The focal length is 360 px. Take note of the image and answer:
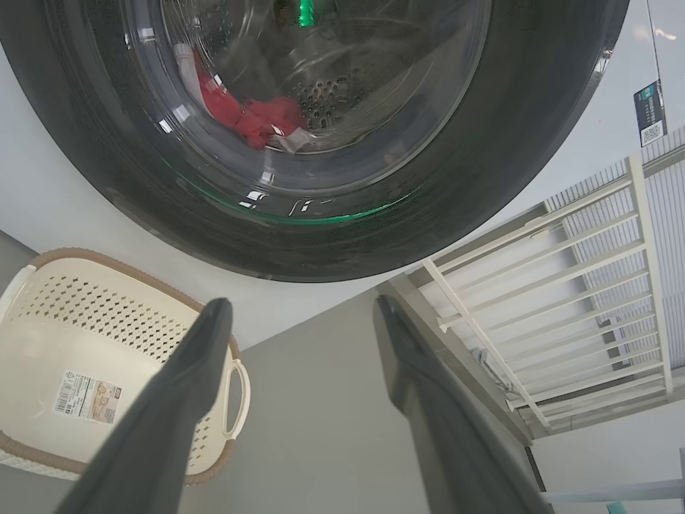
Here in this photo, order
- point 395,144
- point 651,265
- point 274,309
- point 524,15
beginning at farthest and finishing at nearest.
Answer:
1. point 651,265
2. point 274,309
3. point 395,144
4. point 524,15

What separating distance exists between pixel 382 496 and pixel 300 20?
3.495 feet

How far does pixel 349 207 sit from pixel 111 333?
40.2cm

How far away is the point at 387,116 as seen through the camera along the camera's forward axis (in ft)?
1.395

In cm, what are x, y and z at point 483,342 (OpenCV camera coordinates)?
(81.5, 50.0, 215.7)

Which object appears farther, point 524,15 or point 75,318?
point 75,318

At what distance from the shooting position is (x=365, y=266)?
0.435 metres

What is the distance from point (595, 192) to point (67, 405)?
190.0cm

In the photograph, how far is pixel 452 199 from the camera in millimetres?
388

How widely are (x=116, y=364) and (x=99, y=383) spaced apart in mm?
39

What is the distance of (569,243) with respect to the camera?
1726 millimetres

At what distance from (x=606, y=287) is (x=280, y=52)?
6.865ft

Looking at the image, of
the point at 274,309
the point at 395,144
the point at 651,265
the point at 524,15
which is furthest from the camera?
the point at 651,265

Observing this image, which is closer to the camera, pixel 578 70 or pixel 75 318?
pixel 578 70

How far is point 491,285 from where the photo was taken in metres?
1.928

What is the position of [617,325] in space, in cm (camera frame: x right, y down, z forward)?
(152.5, 38.6, 210.5)

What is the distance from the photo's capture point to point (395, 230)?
16.21 inches

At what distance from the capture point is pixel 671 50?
35.5cm

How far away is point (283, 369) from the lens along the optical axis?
85.6cm

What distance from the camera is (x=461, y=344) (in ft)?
7.209

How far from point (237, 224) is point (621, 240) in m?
1.941

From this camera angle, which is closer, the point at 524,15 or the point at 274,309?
the point at 524,15

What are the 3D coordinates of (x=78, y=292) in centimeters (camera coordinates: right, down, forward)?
(-34.7, 4.6, 42.9)
